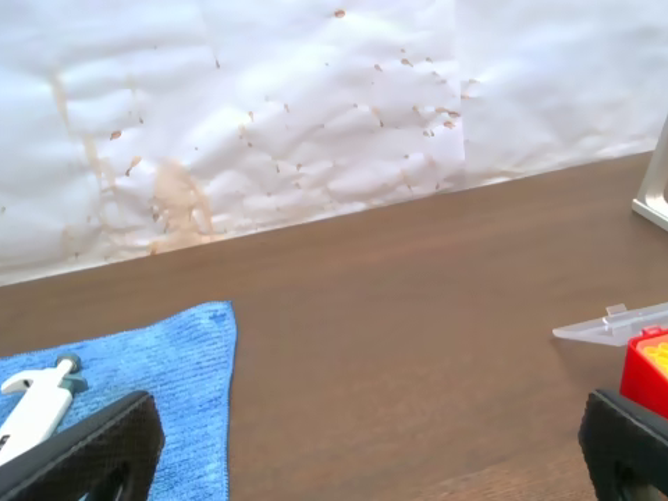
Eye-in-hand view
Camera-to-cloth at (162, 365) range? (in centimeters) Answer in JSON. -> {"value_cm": 39.7}
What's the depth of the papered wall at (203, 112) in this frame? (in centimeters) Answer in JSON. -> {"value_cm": 55.7}
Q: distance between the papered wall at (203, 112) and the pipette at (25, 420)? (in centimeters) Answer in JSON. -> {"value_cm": 37.2}
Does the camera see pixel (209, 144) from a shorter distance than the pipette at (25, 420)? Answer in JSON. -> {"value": false}
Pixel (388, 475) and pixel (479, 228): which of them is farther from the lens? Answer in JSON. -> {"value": "pixel (479, 228)"}
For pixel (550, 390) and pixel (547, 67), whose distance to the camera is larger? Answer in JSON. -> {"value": "pixel (547, 67)"}
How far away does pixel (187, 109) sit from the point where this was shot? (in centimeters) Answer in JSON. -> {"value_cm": 55.5}
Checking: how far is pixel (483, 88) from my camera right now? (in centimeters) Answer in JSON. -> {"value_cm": 58.9}
